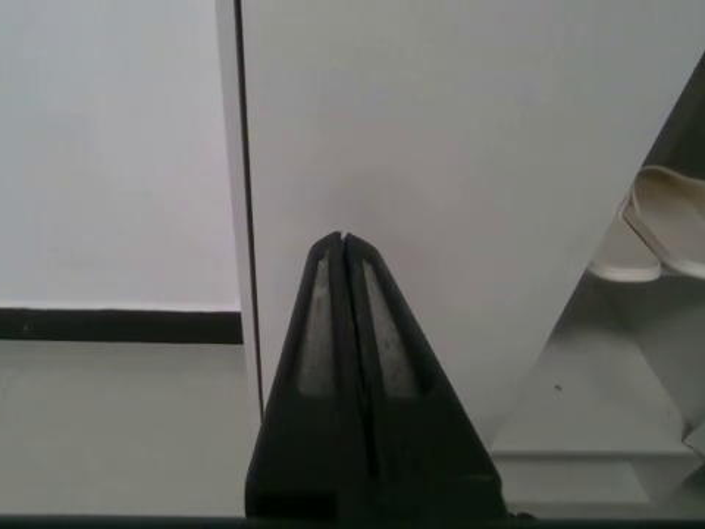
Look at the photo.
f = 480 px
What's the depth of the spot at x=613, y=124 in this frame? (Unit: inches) Roughly 12.4 inches from the viewpoint.
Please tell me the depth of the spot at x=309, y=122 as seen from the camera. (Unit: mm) The camera is 287 millimeters from the spot at x=309, y=122.
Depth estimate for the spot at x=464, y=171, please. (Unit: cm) Estimated at 32.4 centimeters.
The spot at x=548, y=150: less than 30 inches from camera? Yep.
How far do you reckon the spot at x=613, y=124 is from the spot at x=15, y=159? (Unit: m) Looks like 0.666 meters.
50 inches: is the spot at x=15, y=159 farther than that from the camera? Nope.
